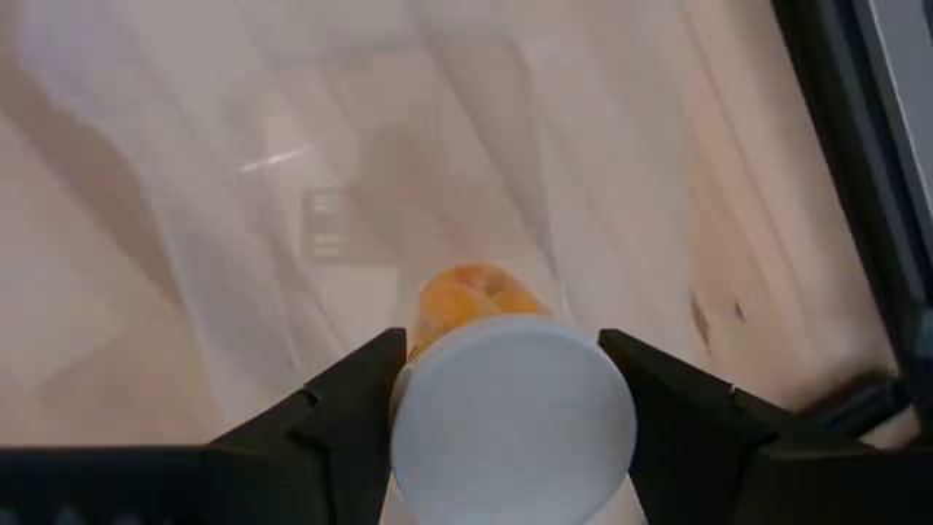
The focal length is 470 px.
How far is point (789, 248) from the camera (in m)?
0.220
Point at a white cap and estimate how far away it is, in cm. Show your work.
Position in the image: (513, 429)
Edges: (394, 420), (634, 420)
Apparent size = 634 − 394 = 240 px
True size ≈ 4.3 cm
Depth = focal length × true size / apparent size = 470 × 4.3 / 240 = 8.4 cm
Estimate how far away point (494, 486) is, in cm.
8.5
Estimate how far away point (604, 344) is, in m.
0.100
